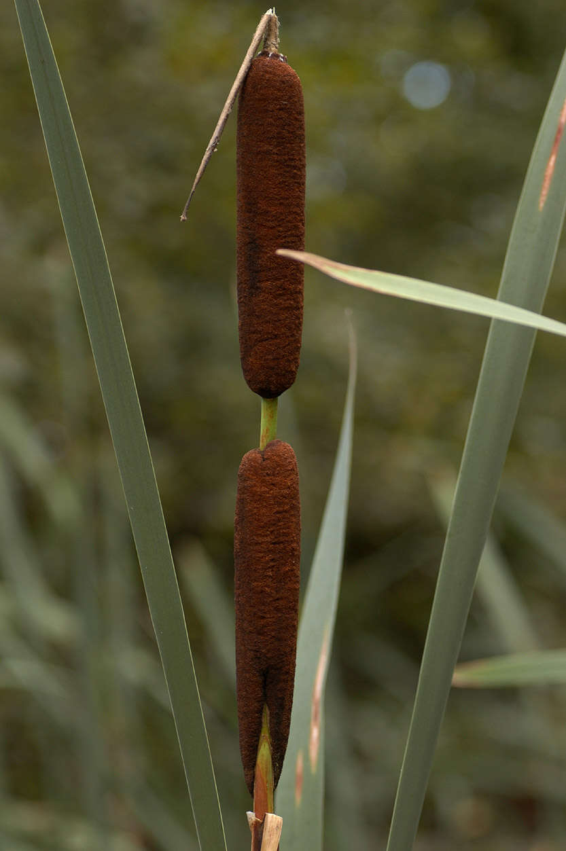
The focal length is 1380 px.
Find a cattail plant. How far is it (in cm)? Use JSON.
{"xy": [270, 379], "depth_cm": 52.3}
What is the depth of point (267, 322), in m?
0.519
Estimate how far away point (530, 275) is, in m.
0.519
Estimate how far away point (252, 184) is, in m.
0.515
